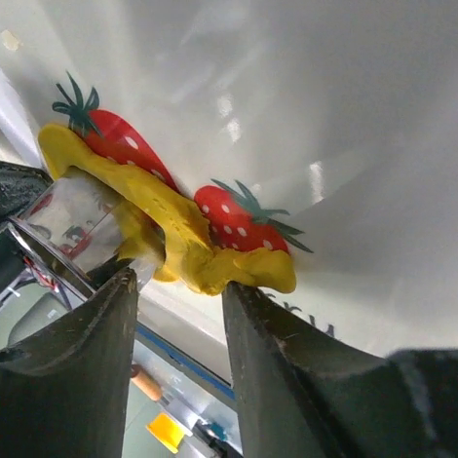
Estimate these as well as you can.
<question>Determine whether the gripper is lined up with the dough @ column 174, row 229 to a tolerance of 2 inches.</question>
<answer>yes</answer>
